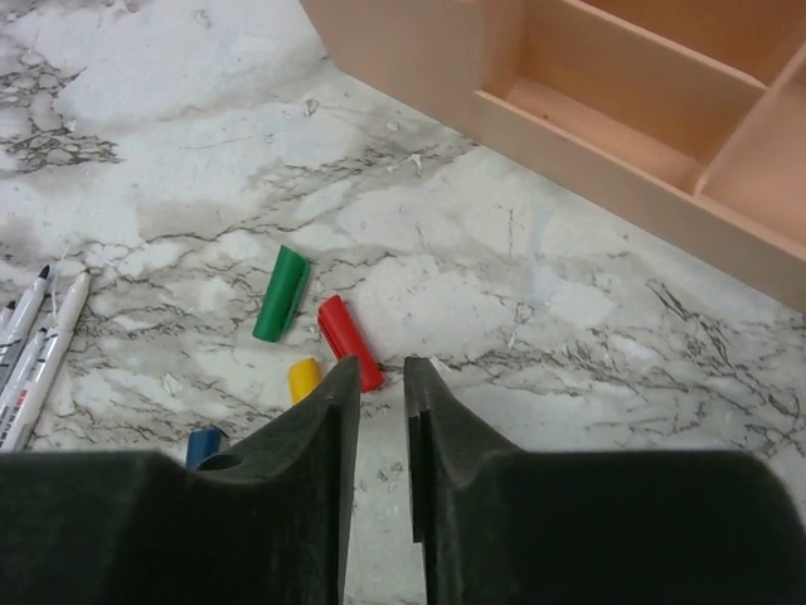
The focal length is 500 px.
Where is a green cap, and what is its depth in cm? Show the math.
Pixel: (292, 270)
Edges: (268, 340), (297, 254)
Size in pixels = sqrt((297 - 268)**2 + (340 - 254)**2) = 91 px
True size ~ 3.9 cm
Distance = focal length * true size / size in pixels = 500 * 3.9 / 91 = 21.4 cm
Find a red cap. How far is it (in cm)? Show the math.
Pixel: (336, 324)
Edges: (324, 302), (372, 388)
Size in pixels = sqrt((372 - 324)**2 + (388 - 302)**2) = 98 px
True size ~ 4.1 cm
Distance = focal length * true size / size in pixels = 500 * 4.1 / 98 = 20.9 cm
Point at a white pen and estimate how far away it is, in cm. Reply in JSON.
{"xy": [32, 397], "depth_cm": 23.1}
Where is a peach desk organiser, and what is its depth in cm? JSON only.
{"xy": [661, 107], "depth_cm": 17.3}
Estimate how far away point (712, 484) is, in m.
0.033
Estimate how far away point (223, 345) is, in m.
0.226
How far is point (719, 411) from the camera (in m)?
0.187
